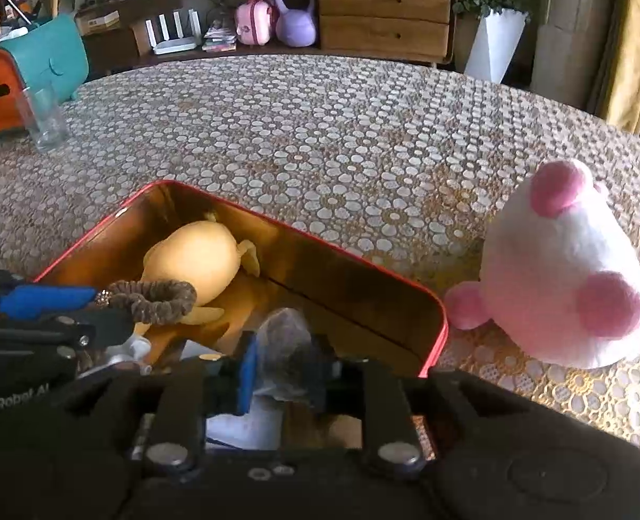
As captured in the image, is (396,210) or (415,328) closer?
(415,328)

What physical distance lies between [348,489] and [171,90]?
522 millimetres

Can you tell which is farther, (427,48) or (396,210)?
(427,48)

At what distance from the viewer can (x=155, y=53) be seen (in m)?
1.52

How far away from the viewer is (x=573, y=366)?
0.17 metres

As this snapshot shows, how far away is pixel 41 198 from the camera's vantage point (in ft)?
1.05

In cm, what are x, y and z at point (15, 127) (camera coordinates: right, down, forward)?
(-42.3, -18.5, 40.6)

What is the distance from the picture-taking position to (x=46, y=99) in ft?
1.14

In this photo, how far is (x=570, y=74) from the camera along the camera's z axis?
1.19 metres

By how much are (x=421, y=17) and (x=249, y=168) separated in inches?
51.27

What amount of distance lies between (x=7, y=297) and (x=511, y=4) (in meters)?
1.66

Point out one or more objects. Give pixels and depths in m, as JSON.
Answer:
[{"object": "white-and-pink plush", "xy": [572, 285], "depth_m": 0.151}, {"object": "yellow soft toy", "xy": [193, 261], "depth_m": 0.198}]

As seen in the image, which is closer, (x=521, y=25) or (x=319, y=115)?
(x=319, y=115)

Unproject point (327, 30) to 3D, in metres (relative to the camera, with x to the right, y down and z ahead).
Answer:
(0.045, -0.885, 1.338)

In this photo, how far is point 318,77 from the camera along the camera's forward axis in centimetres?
46.0

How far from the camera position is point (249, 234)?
213 mm

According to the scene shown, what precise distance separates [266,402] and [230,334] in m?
0.07

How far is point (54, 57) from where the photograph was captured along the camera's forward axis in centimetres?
38.5
